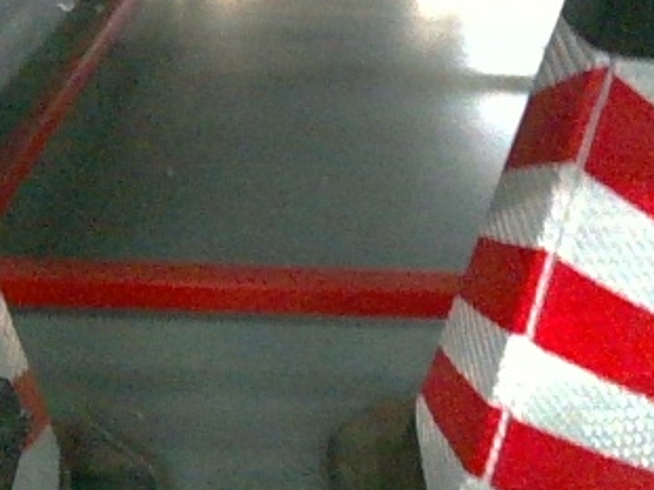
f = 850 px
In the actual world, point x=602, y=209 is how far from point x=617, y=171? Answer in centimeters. approx. 2.6 centimeters
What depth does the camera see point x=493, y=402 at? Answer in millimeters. approx. 613 millimeters
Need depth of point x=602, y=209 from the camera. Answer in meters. approx. 0.538 meters
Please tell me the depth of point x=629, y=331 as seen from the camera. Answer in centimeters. approx. 57.9 centimeters
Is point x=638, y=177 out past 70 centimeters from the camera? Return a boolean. false
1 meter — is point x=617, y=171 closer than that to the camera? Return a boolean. true
